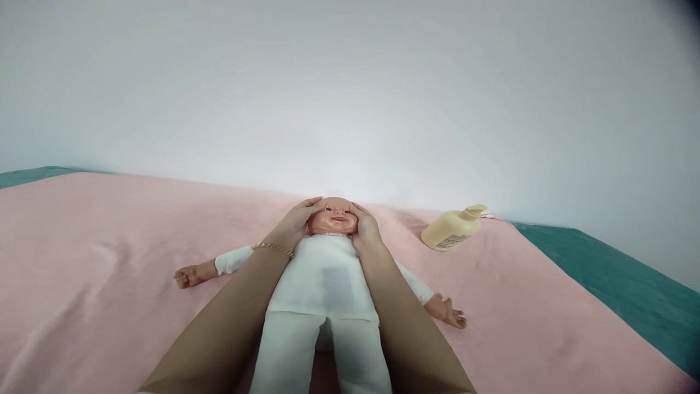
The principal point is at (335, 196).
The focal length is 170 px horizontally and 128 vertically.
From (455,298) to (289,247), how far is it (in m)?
0.324

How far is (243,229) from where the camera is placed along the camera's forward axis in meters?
0.390

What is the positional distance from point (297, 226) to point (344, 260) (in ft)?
0.354

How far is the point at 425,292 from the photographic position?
0.916 ft

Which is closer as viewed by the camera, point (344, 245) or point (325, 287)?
point (325, 287)

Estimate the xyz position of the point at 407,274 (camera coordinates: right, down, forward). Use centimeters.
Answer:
(12.8, 18.3, 30.5)

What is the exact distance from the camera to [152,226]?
14.07 inches

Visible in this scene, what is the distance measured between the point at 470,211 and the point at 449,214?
38 millimetres

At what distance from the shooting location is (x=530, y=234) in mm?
546

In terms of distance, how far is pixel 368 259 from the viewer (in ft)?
0.945

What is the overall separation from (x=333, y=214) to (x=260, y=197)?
26.7 cm

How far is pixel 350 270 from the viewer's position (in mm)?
275

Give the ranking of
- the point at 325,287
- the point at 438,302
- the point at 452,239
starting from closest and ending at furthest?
the point at 325,287
the point at 438,302
the point at 452,239

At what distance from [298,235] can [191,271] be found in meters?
0.177

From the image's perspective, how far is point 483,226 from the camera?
54.9cm

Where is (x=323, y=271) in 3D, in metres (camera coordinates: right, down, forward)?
(-0.017, 0.148, 0.258)

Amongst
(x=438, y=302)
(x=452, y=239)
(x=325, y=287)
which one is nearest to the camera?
(x=325, y=287)

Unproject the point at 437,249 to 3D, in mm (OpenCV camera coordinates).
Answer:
(246, 169, 415)

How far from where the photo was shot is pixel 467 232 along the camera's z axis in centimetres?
35.1

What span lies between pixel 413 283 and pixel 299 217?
0.243m

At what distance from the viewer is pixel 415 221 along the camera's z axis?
1.638 ft
